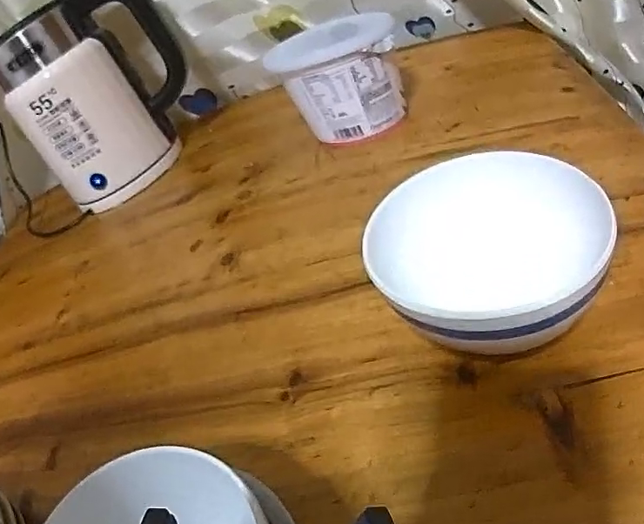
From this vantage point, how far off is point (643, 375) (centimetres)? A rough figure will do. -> 20 cm
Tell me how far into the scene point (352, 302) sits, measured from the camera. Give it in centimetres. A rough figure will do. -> 30 cm
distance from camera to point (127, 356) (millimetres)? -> 347 mm
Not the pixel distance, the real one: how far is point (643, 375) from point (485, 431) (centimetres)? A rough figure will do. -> 8 cm
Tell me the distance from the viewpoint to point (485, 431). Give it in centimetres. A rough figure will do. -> 21 cm
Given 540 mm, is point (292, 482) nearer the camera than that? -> Yes
